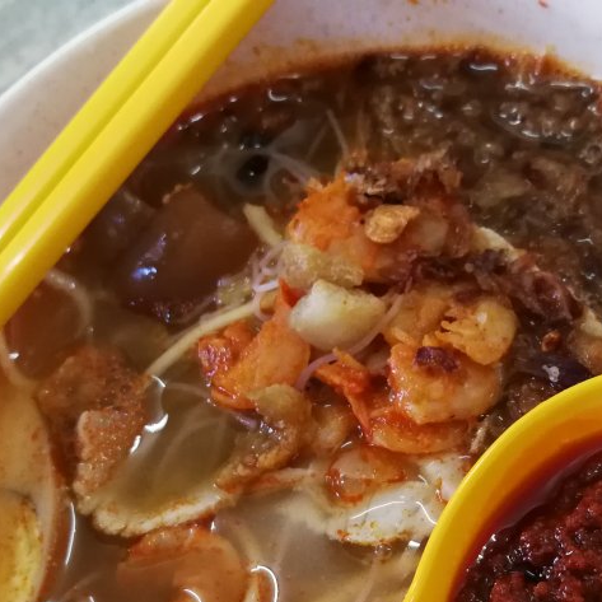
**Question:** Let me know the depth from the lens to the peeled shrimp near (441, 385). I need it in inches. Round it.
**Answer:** 8

